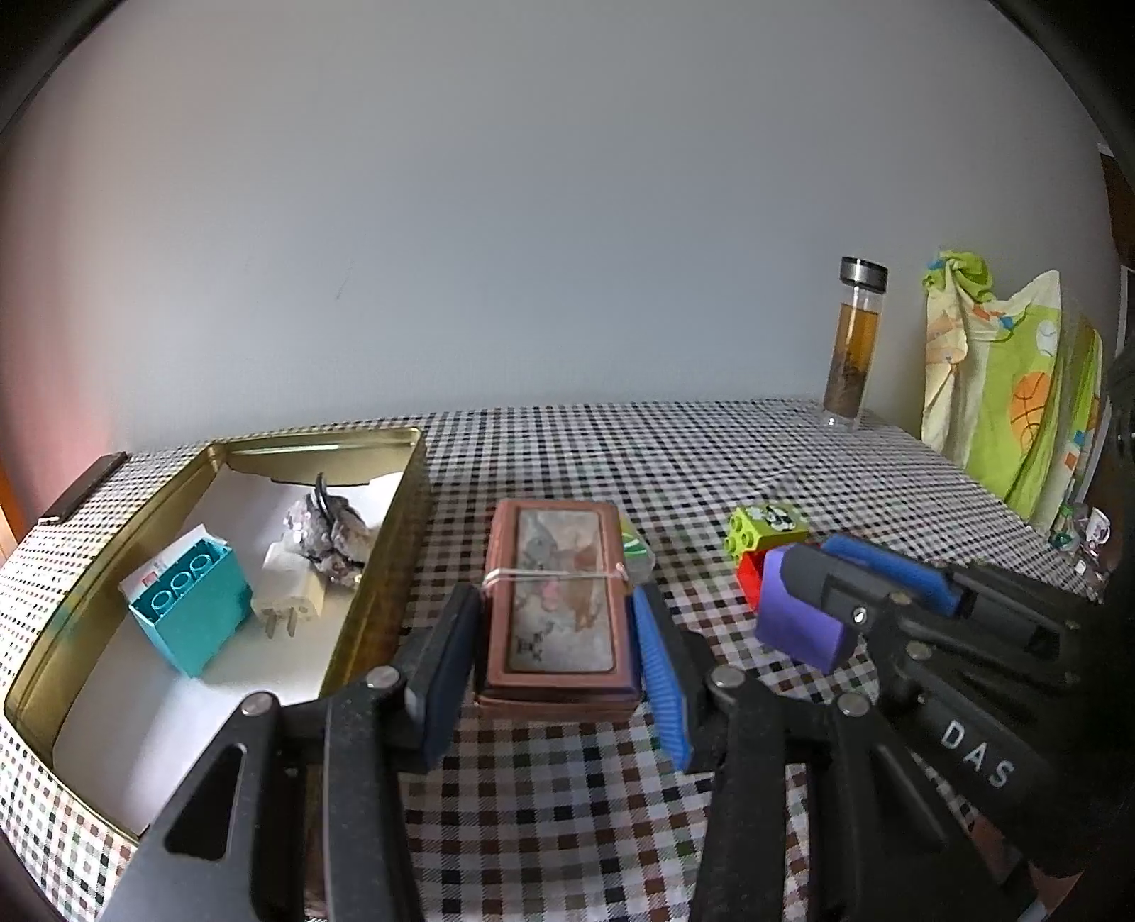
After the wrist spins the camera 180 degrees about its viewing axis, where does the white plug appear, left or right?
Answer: right
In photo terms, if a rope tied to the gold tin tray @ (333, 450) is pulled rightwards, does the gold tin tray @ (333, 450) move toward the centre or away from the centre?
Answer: toward the centre
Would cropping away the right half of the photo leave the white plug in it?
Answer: yes
